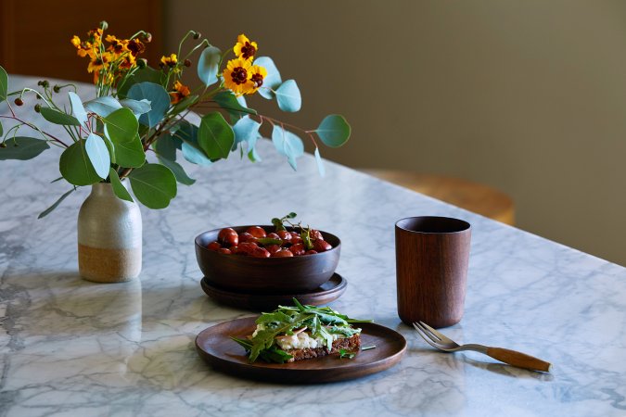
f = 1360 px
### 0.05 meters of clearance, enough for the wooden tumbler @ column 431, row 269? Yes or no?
No

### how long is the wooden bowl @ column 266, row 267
0.15 meters

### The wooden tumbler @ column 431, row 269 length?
0.12 meters

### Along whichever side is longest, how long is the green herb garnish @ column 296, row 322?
0.13 meters

